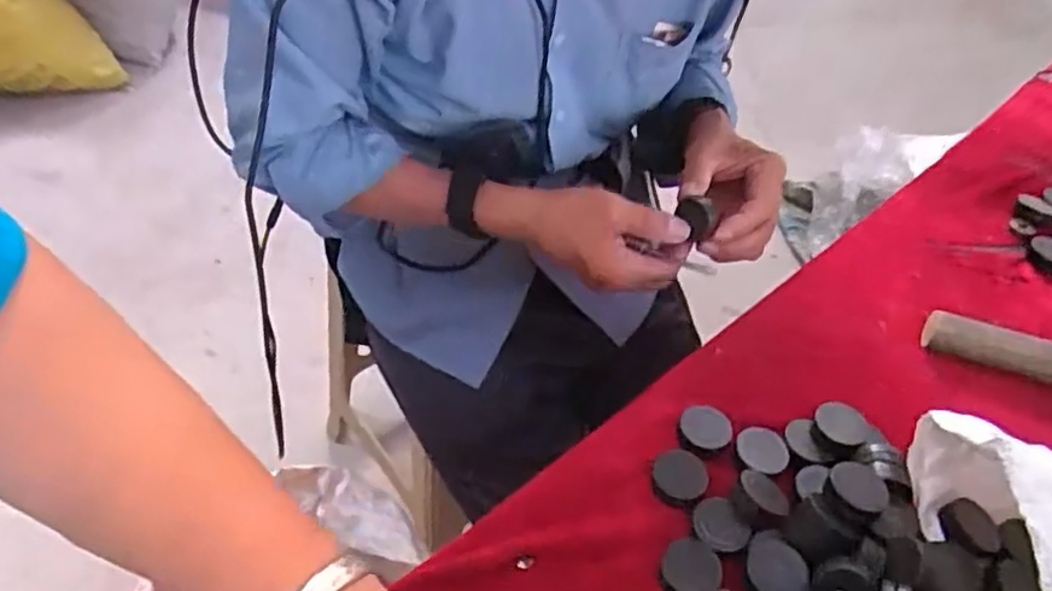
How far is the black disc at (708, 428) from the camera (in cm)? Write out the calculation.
Endpoints: (678, 428), (733, 428)
Real size ≈ 3.5 cm
Apparent size = 733 - 678 = 55 px
Focal length ≈ 760 px
Distance from the camera = focal length × real size / apparent size = 760 × 3.5 / 55 = 48.4 cm
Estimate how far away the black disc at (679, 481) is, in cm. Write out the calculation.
Endpoints: (650, 477), (709, 477)
Real size ≈ 3.5 cm
Apparent size = 709 - 650 = 59 px
Distance from the camera = focal length × real size / apparent size = 760 × 3.5 / 59 = 45.1 cm
